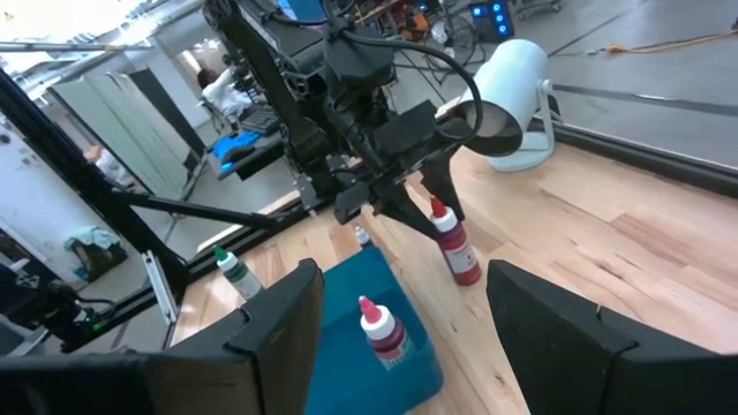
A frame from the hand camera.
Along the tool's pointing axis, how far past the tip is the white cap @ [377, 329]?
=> 16.5 cm
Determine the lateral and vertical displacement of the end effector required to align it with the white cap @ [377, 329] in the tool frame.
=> 0.5 cm left; 14.9 cm down
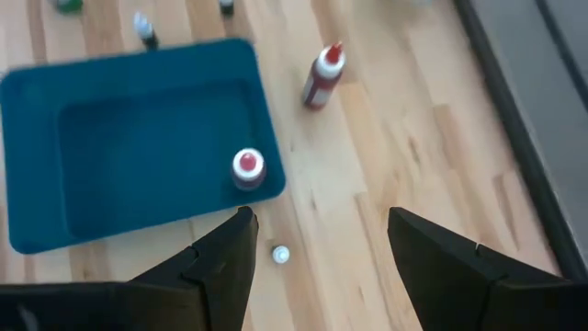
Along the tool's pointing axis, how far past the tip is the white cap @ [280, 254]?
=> 18.0 cm
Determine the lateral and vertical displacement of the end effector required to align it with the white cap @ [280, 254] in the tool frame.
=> 2.7 cm left; 15.0 cm down
